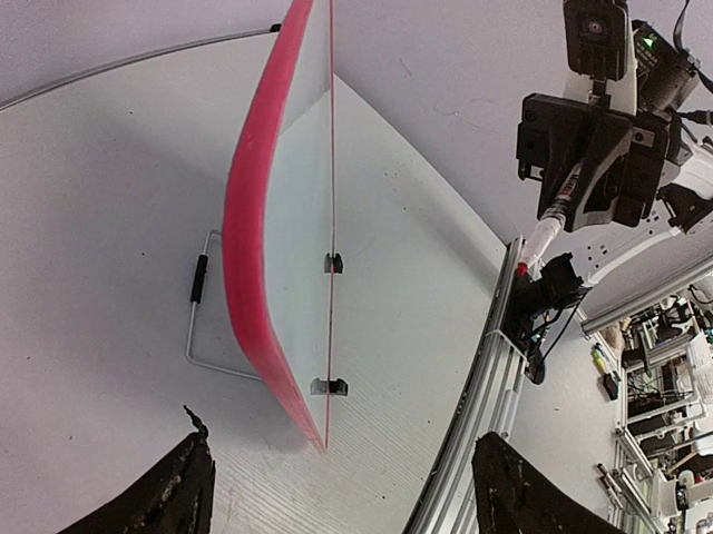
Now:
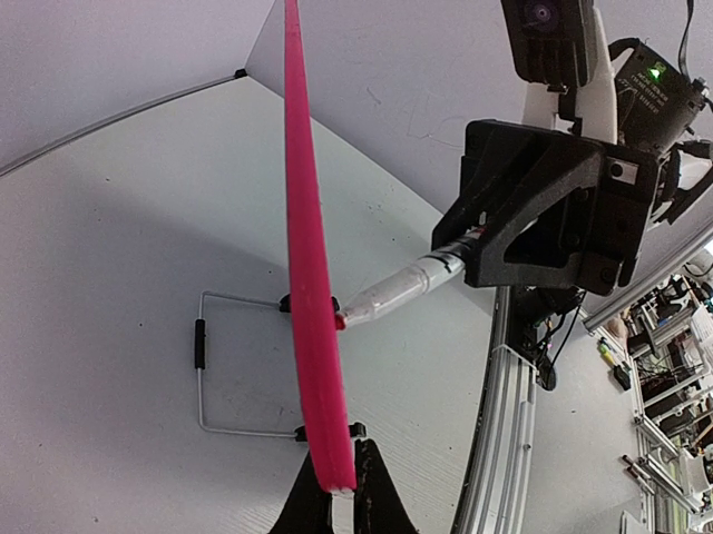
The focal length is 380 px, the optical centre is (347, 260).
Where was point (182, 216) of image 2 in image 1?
[199, 155]
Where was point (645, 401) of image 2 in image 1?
[630, 416]
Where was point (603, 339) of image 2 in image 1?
[598, 345]
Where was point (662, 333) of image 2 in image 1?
[658, 353]
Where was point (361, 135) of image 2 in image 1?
[388, 103]
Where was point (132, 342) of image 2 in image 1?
[132, 269]
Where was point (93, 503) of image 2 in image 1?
[70, 420]
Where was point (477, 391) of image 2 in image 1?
[464, 370]
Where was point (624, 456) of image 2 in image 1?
[599, 465]
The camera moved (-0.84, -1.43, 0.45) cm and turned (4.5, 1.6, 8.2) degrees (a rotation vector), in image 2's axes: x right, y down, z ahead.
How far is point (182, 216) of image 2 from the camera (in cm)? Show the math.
Match in image 1: (199, 155)
Lens distortion: too large to triangulate
Depth ≈ 45.8 cm
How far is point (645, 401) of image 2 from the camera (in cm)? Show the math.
Match in image 1: (630, 416)
Lens distortion: too large to triangulate
Depth ≈ 142.0 cm
